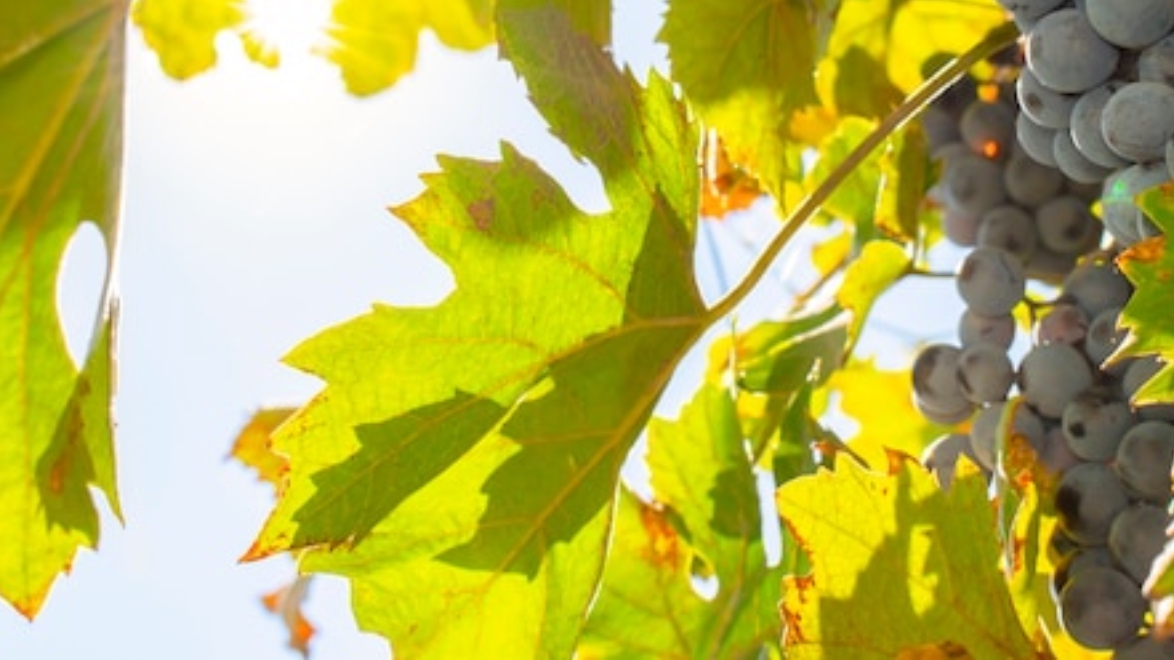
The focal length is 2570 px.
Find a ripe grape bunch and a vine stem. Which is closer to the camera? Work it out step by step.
Ripe grape bunch: at (1122, 118), depth ≈ 43.4 cm
Vine stem: at (855, 163), depth ≈ 52.3 cm
Compare the depths: 43.4 < 52.3
Answer: ripe grape bunch
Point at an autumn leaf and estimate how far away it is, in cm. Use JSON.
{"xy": [504, 373], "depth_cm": 47.3}
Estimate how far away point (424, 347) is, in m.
0.465
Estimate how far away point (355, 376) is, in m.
0.459
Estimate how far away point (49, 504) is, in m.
0.465
